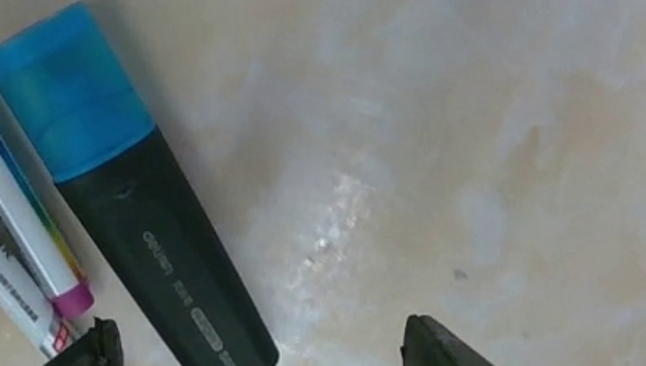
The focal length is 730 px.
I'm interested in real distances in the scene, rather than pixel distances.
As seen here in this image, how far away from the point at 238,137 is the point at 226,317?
46 mm

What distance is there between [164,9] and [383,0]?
0.055 m

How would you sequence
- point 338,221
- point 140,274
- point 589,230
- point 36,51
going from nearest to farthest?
point 36,51
point 140,274
point 338,221
point 589,230

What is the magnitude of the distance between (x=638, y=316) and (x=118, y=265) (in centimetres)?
16.4

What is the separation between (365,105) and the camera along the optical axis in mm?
193

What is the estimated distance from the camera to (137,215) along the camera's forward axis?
6.62 inches

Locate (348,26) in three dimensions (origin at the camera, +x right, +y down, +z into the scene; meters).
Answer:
(0.006, -0.039, 0.187)

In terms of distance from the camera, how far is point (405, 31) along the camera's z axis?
19.2 cm

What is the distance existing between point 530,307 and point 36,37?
159mm

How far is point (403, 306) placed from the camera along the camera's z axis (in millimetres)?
213

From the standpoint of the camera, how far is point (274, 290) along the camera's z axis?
200mm

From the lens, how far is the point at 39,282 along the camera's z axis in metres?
0.173

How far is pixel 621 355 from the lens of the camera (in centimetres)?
24.0

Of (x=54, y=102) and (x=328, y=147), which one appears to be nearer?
(x=54, y=102)

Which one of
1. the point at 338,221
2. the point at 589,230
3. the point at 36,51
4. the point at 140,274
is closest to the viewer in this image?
the point at 36,51

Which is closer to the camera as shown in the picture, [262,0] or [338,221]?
[262,0]

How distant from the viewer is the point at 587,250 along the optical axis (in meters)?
0.225

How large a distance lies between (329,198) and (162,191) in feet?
0.159

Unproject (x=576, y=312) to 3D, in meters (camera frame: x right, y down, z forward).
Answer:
(0.078, 0.041, 0.230)

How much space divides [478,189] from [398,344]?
51mm

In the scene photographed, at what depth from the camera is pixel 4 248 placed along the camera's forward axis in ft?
0.558

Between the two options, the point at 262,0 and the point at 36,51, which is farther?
the point at 262,0

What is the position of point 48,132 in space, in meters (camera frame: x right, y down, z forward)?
(-0.061, -0.011, 0.158)
